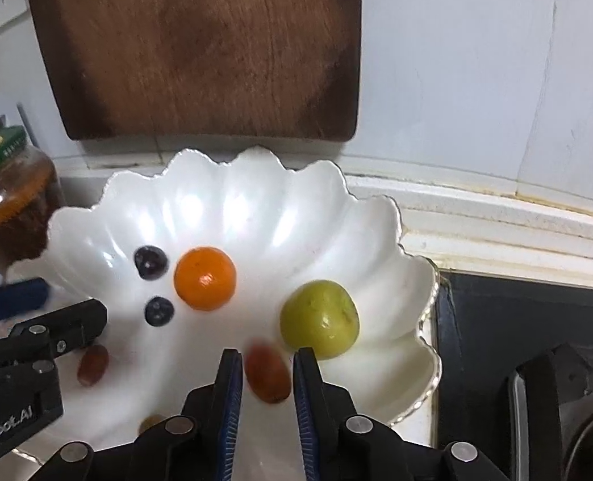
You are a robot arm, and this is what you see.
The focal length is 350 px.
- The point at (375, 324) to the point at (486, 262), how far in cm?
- 14.5 cm
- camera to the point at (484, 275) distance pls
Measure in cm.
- 26.3 cm
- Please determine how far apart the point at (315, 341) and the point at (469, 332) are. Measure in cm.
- 12.3 cm
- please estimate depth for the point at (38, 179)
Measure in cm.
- 21.6 cm
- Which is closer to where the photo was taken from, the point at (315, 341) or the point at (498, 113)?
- the point at (315, 341)
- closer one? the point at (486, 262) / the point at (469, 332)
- the point at (469, 332)
